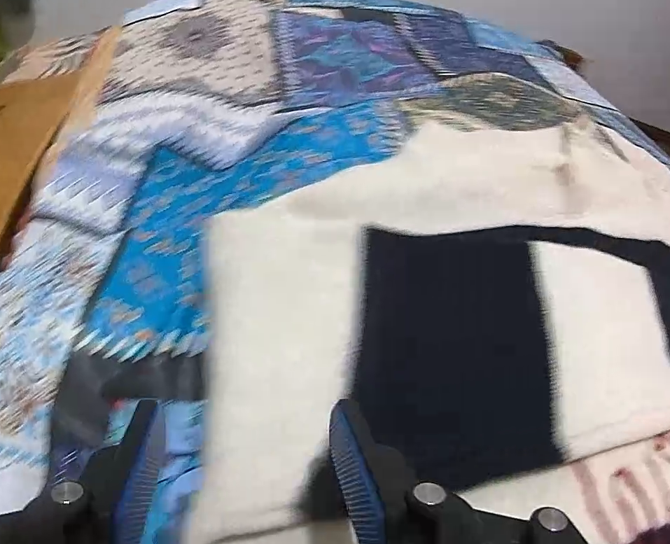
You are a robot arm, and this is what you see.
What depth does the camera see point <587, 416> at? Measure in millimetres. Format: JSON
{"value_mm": 160}
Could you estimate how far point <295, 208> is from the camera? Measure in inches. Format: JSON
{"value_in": 10.4}
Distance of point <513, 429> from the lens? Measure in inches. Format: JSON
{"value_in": 6.2}
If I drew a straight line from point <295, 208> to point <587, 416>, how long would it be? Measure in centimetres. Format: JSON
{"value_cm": 20.0}
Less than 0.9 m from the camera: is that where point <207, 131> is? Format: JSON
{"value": true}
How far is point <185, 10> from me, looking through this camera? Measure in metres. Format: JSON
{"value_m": 0.531}
